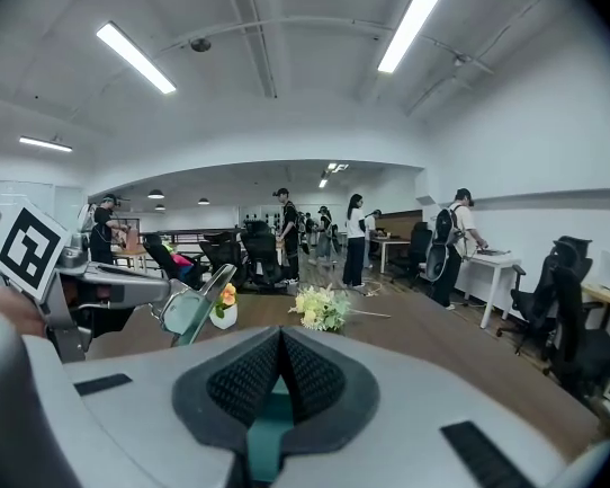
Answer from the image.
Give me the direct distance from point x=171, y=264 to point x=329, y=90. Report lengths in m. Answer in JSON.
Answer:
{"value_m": 3.57}
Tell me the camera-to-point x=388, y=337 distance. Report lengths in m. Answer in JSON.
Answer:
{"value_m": 0.43}
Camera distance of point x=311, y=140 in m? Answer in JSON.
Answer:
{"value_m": 2.48}
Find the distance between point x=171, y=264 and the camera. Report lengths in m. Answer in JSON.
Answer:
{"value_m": 1.63}
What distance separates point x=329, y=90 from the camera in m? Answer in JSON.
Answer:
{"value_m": 2.34}
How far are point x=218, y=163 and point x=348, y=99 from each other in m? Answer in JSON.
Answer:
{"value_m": 2.47}
